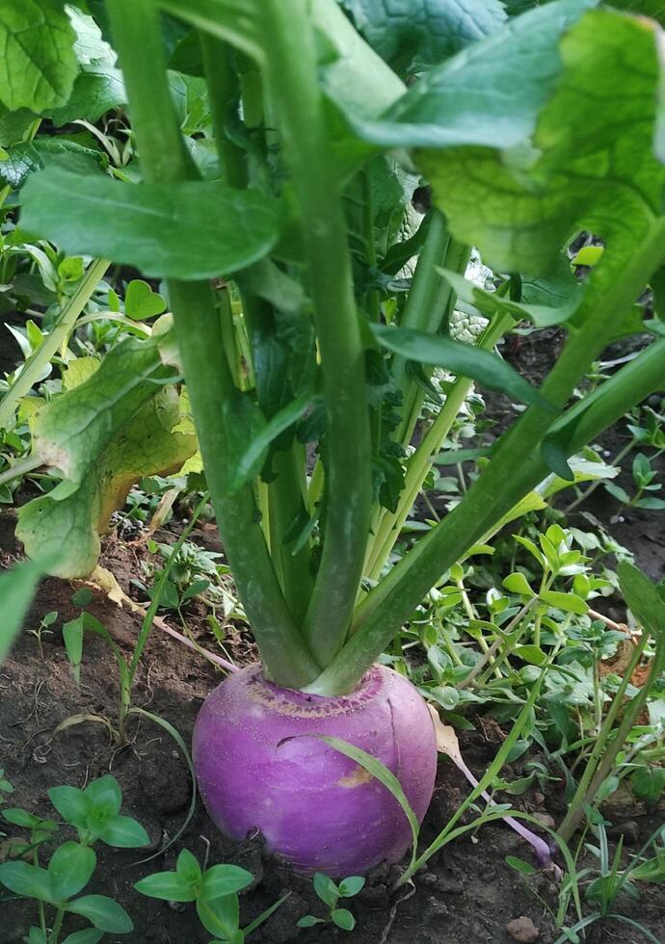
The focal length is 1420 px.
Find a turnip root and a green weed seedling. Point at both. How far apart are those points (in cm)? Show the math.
Turnip root: pixel (311, 772), depth ≈ 54.8 cm
Green weed seedling: pixel (332, 900), depth ≈ 52.9 cm
Difference in the image plane ≈ 4.4 cm
Depth difference = 54.8 - 52.9 = 1.9 cm
Total distance = √(difference in the image plane² + depth difference²) = √(4.4² + 1.9²) = 4.8 cm
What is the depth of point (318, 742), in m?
0.55
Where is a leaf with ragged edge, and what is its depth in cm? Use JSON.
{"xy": [152, 222], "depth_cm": 41.2}
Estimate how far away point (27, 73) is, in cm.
53.1
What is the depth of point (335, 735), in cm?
55.4
